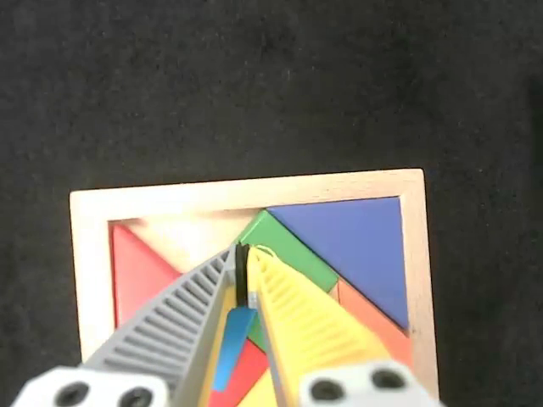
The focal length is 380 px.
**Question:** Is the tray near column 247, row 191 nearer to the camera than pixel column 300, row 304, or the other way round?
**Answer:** The nearer one is pixel column 300, row 304.

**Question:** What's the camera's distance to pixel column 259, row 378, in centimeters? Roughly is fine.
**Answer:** About 13 centimeters.

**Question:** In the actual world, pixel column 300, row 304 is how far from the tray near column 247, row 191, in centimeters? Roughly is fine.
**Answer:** roughly 5 centimeters

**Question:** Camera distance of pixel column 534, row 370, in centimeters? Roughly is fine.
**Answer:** Depth: 16 centimeters.

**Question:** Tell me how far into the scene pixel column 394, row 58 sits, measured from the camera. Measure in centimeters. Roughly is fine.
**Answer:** 15 centimeters, roughly.

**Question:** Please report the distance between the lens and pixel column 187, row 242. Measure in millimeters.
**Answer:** Depth: 133 millimeters.

